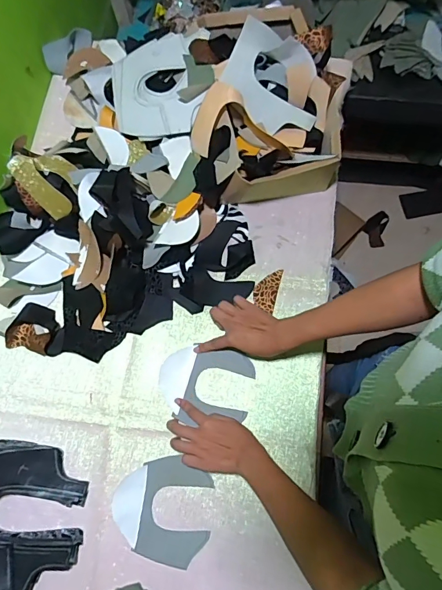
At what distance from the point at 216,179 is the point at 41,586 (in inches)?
26.69

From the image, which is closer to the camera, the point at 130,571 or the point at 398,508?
the point at 398,508

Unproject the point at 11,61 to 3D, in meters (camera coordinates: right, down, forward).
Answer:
(-0.379, -0.422, 0.721)

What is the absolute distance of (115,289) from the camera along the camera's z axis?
65.7 cm

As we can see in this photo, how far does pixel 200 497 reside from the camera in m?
0.610

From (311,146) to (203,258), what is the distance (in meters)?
0.284

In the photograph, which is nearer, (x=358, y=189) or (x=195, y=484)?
(x=195, y=484)

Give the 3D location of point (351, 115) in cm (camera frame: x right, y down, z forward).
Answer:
(33.5, -45.8, 101.7)

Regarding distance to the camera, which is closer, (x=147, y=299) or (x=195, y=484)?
(x=195, y=484)

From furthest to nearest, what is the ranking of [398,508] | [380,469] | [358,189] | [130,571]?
[358,189] → [130,571] → [380,469] → [398,508]

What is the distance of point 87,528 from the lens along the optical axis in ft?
1.987

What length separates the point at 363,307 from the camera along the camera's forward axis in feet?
1.593

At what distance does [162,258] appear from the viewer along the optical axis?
0.703 metres

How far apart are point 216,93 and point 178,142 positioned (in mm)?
103

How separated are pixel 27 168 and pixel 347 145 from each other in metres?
1.035

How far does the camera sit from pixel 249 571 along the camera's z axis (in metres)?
0.584

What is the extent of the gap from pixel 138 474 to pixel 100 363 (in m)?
0.188

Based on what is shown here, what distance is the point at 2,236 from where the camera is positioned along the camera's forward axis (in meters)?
0.675

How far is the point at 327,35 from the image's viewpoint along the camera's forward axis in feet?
2.274

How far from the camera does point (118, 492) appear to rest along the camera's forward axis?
2.013 feet

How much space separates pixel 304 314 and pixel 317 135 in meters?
0.363

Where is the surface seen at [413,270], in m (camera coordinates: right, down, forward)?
(0.217, -0.027, 0.450)

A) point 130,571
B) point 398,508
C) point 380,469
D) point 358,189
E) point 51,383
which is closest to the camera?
point 398,508
